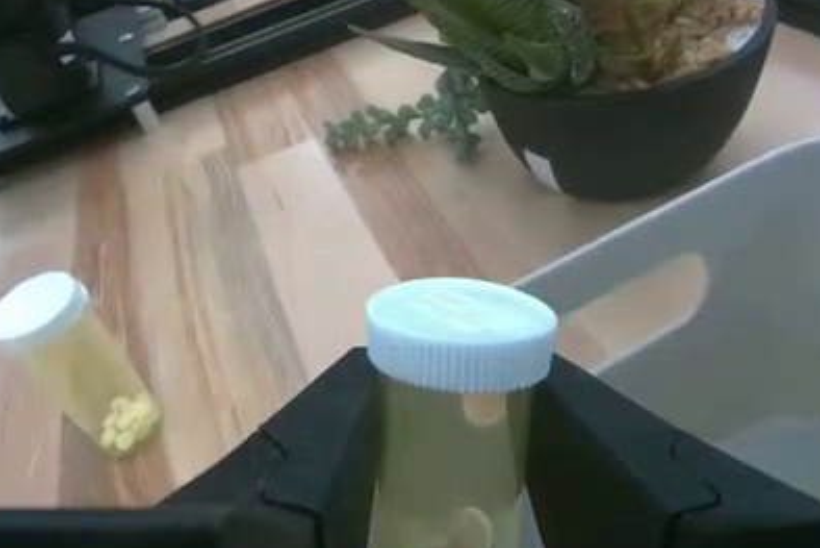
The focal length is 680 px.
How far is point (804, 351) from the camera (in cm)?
15.9
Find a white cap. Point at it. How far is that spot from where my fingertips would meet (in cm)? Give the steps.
Where the fingertips would meet: at (447, 371), depth: about 10.9 cm
White cap: at (460, 334), depth: about 8.6 cm
Ahead = object depth - fingertip depth = 8.6 - 10.9 = -2.3 cm
Right of the fingertips: about -0.1 cm
Down from the fingertips: about -0.9 cm
Total distance = sqrt(ahead^2 + right^2 + down^2) = sqrt((-2.3)^2 + (-0.1)^2 + (-0.9)^2) = 2.5 cm
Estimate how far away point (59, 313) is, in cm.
18.2
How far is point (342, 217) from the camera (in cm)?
28.6
